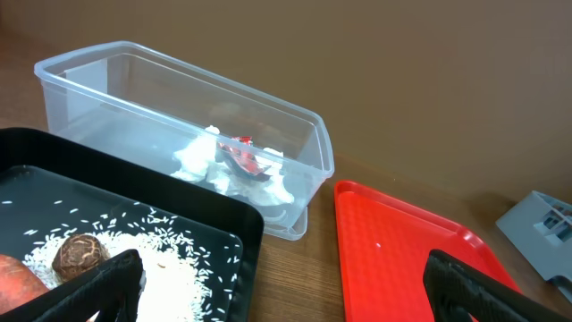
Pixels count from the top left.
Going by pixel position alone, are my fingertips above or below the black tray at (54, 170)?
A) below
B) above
A)
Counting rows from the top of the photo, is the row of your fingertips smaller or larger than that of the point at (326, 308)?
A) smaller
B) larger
A)
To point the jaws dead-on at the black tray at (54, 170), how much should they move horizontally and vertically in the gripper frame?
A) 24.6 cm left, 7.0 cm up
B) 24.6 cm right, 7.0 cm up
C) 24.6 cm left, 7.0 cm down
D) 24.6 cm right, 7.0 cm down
C)
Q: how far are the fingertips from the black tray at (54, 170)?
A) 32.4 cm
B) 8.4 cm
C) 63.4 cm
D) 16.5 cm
A)
